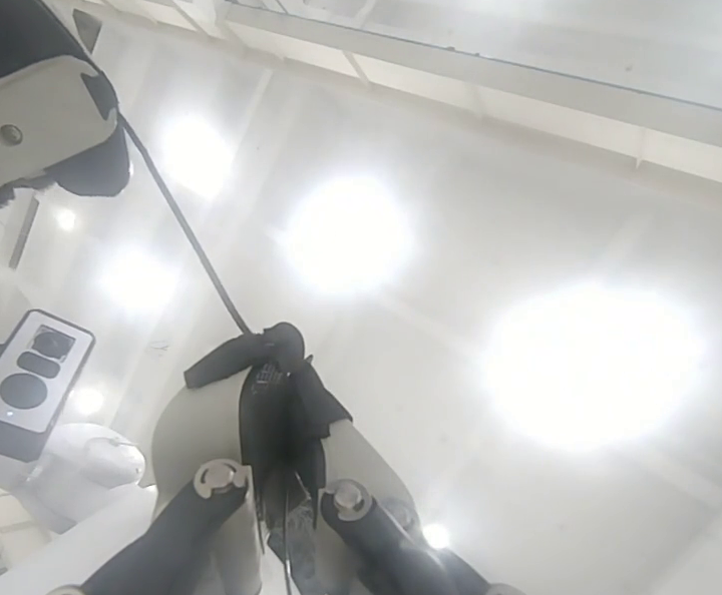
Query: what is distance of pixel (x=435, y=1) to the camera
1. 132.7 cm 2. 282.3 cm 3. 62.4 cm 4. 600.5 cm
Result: 2. 282.3 cm
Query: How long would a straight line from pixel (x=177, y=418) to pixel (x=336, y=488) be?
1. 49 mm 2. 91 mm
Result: 1. 49 mm
